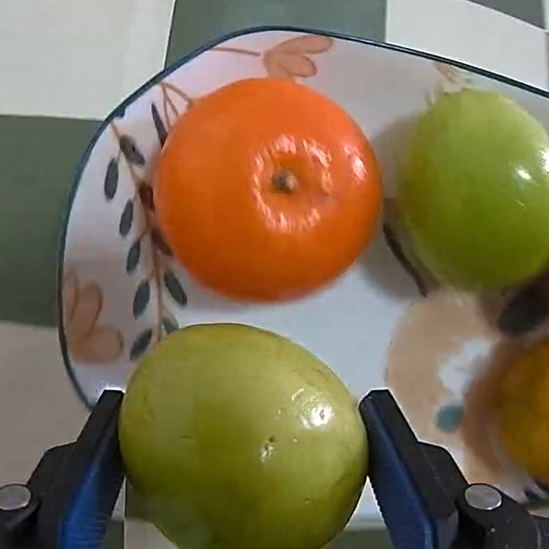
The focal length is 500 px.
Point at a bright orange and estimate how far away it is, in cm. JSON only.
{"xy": [269, 191], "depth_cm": 11.4}
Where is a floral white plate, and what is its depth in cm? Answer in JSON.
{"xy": [386, 327], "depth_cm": 17.2}
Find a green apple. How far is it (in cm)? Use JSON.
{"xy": [241, 437], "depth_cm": 8.7}
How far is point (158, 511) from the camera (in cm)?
9.2
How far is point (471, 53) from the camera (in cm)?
17.4
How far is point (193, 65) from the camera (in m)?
0.139
